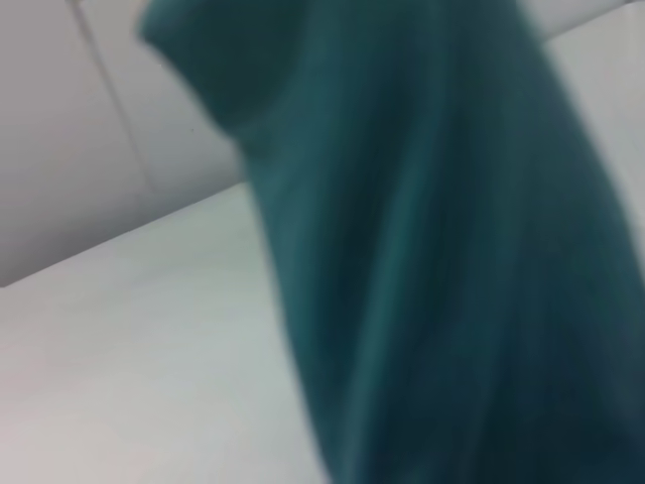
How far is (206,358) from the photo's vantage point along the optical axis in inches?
16.70

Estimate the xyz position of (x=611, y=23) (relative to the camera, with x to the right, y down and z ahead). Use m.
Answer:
(0.454, -0.355, 0.988)

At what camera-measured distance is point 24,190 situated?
0.669 meters

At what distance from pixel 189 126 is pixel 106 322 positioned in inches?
12.14

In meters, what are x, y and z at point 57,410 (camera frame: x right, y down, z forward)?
(-0.180, 0.111, 0.412)

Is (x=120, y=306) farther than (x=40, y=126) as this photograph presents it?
No

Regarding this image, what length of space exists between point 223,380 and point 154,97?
0.426 meters

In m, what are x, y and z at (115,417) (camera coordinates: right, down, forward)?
(-0.135, 0.109, 0.390)

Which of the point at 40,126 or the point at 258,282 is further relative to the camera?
the point at 40,126

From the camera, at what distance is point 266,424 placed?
13.80 inches

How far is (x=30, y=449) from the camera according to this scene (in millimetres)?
383

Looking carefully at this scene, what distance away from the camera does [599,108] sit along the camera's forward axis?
67.3 cm

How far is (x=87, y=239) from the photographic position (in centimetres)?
71.4

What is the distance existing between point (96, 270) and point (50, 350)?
0.136 metres

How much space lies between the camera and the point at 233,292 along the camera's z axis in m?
0.499

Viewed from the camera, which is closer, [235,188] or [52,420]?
[52,420]

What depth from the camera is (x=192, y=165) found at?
75.2 centimetres

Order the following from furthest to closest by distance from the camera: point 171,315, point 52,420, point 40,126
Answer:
point 40,126
point 171,315
point 52,420

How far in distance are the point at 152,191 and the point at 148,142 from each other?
0.058 meters

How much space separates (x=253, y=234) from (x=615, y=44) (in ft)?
2.051

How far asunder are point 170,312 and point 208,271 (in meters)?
0.063

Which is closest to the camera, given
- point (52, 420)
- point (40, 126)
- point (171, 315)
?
point (52, 420)

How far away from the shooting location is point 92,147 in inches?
27.20
